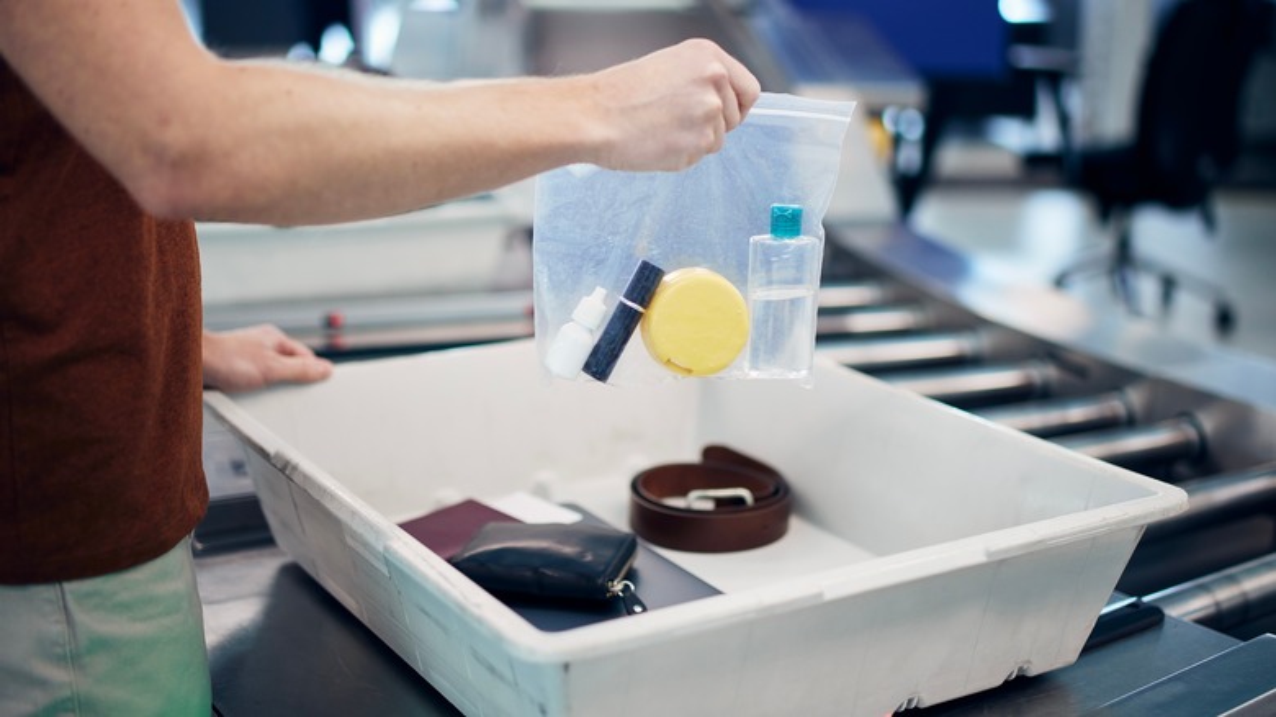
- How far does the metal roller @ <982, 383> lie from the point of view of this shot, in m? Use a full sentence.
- The distance between the lens and the metal roller @ <982, 383> is 1.766 m.
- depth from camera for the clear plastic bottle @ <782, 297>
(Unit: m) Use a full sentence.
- Relative to the camera, the clear plastic bottle @ <782, 297> sits at a depth of 1.125 m.
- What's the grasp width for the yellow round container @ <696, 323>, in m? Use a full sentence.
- Edge to edge, the yellow round container @ <696, 323> spans 0.064 m.
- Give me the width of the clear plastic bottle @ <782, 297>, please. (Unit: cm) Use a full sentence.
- The physical width of the clear plastic bottle @ <782, 297> comes out to 4.2 cm.
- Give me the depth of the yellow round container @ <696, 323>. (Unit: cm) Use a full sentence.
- From the viewpoint of this photo, the yellow round container @ <696, 323> is 105.4 cm away.
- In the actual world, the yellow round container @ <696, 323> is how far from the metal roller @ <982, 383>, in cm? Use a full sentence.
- distance from the yellow round container @ <696, 323> to the metal roller @ <982, 383> is roughly 77.9 cm
